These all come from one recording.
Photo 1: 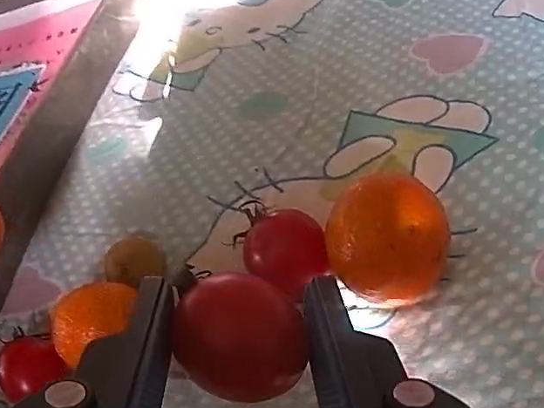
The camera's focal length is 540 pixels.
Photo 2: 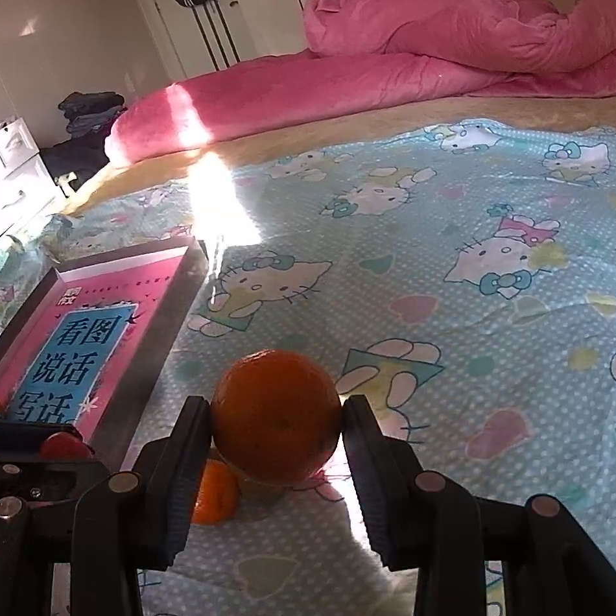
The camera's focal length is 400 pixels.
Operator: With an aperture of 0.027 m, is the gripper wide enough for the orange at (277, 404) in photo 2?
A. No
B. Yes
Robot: A
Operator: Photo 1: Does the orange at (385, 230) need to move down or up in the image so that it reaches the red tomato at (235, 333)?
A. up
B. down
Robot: B
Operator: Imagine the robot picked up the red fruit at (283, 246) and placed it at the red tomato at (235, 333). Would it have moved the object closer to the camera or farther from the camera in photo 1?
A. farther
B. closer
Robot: B
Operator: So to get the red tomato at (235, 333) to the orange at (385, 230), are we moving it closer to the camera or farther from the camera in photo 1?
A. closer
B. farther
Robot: B
